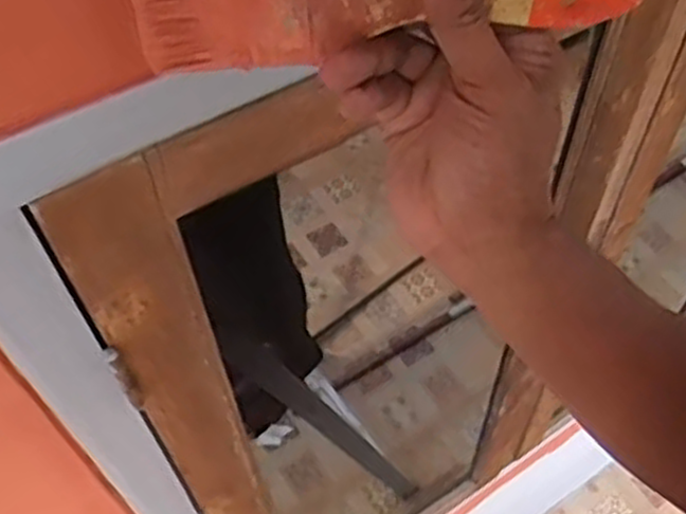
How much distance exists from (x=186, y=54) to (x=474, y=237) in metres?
0.14

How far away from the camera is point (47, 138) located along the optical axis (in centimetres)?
40.2

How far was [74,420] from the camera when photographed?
22.58 inches

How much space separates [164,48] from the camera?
1.167ft

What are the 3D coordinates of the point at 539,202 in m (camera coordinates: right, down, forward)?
(0.086, -0.024, 0.353)

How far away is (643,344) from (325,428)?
1380mm

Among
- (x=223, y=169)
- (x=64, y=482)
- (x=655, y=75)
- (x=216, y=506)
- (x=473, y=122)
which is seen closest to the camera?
(x=473, y=122)

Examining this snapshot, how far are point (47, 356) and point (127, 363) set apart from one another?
0.06 metres

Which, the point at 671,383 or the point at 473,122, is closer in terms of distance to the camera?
the point at 473,122

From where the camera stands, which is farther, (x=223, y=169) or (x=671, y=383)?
(x=223, y=169)

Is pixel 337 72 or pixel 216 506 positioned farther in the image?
pixel 216 506

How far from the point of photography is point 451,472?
2.39 m

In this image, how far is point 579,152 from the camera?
29.44 inches

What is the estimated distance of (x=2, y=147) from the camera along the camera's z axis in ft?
1.27

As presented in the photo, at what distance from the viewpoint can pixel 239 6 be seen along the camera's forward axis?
1.121 feet

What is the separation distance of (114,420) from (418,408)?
1.92 m

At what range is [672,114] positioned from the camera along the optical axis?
799 mm

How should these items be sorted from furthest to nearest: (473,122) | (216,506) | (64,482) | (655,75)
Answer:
(216,506)
(655,75)
(64,482)
(473,122)

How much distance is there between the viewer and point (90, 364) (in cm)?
53.9

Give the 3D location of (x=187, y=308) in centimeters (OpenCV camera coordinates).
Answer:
(-10.1, 3.4, 55.9)

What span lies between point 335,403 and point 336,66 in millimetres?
1825

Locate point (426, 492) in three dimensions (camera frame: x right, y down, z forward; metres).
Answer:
(0.244, 0.682, 2.359)

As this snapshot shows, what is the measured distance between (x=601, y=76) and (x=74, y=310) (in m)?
0.44
